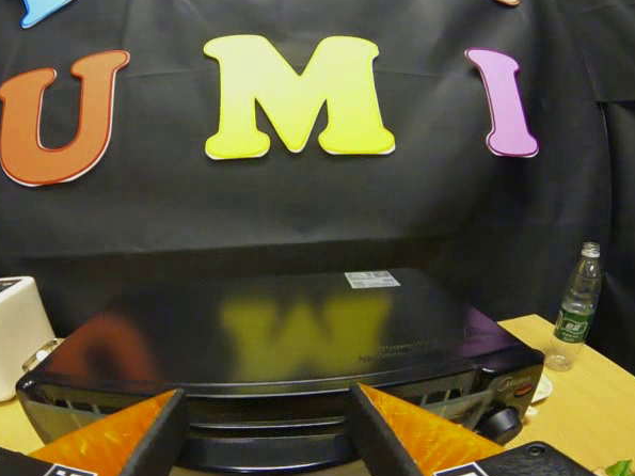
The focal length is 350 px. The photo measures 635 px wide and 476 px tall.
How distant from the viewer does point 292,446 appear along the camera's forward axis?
0.434ft

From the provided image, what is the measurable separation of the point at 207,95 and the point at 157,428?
1.755ft

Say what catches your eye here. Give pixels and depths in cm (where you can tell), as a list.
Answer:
- electric oven (281,348): 18.7 cm
- dark handle bar (265,449): 13.0 cm
- water bottle (577,308)

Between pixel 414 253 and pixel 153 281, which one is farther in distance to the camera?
pixel 414 253

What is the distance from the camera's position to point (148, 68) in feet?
1.51

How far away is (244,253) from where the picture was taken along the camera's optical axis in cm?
52.0

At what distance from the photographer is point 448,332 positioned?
0.20 meters

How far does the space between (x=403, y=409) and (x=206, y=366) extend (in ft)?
0.35

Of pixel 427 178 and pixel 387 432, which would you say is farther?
pixel 427 178

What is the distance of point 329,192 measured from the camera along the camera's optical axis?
1.770ft

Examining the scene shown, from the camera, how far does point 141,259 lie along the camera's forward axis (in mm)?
486

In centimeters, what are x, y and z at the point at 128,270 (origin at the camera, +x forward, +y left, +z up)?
(48.4, 30.2, -5.6)

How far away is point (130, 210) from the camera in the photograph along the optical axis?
1.560 ft

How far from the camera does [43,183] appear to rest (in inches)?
17.04

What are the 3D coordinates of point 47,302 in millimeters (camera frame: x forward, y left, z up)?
(455, 476, -124)

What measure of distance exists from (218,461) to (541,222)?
772mm

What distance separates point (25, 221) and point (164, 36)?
1.475 feet
